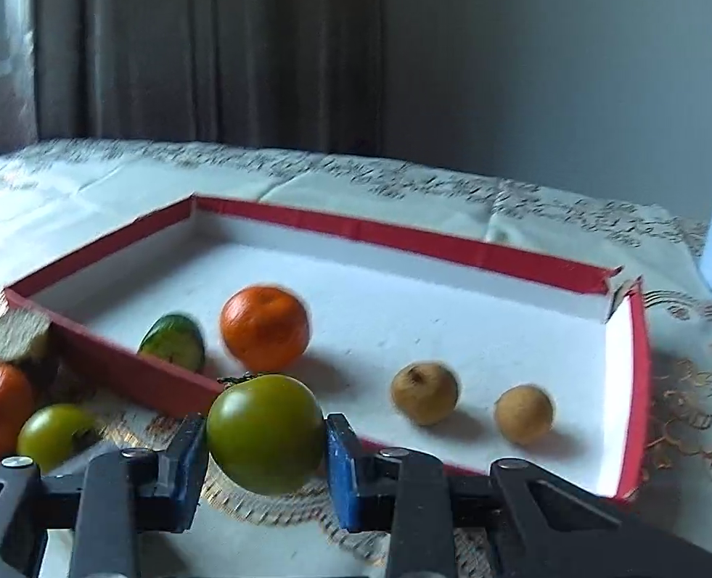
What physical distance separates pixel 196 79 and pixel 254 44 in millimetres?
141

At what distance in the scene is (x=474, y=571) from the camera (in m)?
0.153

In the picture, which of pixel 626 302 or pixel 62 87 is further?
pixel 62 87

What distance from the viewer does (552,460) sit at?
0.708 feet

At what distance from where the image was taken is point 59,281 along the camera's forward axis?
0.945 ft

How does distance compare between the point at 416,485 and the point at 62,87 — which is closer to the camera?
the point at 416,485

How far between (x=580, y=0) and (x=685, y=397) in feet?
3.198

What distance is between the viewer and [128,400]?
9.20 inches

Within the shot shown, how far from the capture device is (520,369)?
0.901ft

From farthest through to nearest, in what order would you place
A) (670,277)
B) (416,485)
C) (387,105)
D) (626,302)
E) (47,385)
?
(387,105) > (670,277) > (626,302) > (47,385) > (416,485)

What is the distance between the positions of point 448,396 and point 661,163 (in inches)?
38.54

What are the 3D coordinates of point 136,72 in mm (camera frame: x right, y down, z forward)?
(-371, -383, 840)

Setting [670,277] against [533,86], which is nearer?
[670,277]

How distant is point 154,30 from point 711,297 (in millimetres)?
912

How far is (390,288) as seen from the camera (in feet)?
1.123

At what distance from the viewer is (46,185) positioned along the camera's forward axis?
20.82 inches

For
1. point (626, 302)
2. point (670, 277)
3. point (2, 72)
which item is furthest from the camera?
point (2, 72)

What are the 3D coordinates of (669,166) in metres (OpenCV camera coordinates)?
(0.640, -0.241, 0.943)

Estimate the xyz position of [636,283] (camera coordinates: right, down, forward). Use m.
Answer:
(0.169, -0.004, 0.294)

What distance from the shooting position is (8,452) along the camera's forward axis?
185 millimetres

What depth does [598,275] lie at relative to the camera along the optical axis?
1.020 feet

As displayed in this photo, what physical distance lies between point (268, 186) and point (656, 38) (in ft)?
2.836

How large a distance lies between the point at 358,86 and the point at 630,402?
4.039ft
